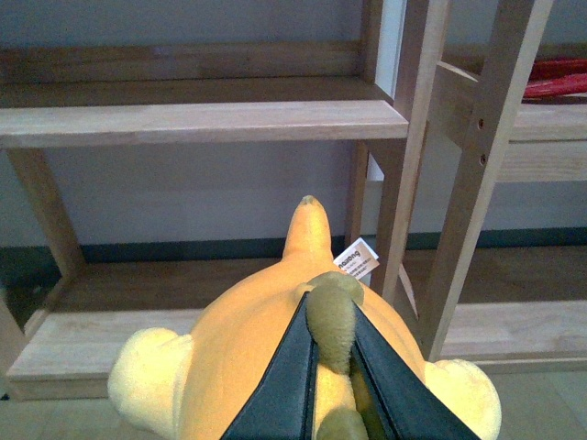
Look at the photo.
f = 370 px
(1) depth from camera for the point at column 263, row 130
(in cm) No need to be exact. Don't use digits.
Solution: forty centimetres
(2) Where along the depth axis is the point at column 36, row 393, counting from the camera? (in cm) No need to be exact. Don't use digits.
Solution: sixty-one centimetres
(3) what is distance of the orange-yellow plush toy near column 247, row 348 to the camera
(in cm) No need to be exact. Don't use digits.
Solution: twelve centimetres
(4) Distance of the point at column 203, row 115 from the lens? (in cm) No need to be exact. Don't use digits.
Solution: forty-four centimetres
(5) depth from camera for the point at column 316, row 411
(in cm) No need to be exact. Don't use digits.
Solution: seven centimetres
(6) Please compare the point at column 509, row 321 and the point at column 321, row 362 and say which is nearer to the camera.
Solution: the point at column 321, row 362
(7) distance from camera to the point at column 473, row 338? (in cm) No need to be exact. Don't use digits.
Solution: sixty-eight centimetres
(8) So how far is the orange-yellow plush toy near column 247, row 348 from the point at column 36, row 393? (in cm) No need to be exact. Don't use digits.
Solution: sixty-nine centimetres
